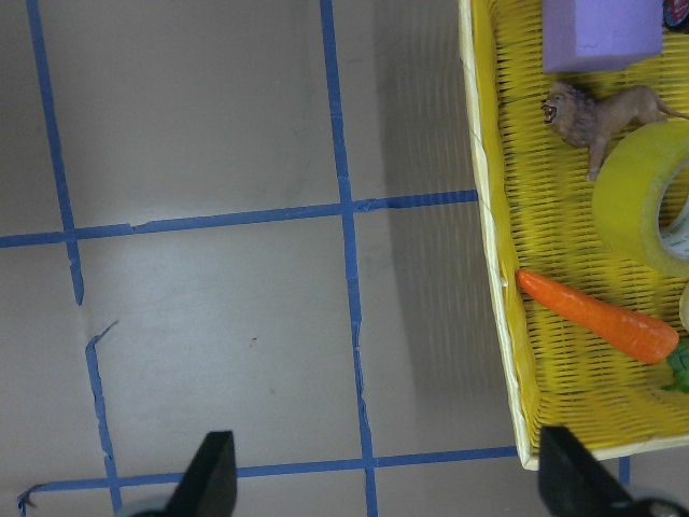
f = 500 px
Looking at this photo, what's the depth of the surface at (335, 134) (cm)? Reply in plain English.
I'd say 41.9 centimeters.
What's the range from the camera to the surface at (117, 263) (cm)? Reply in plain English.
Depth: 44.1 centimeters.
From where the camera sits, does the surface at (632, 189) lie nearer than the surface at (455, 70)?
Yes.
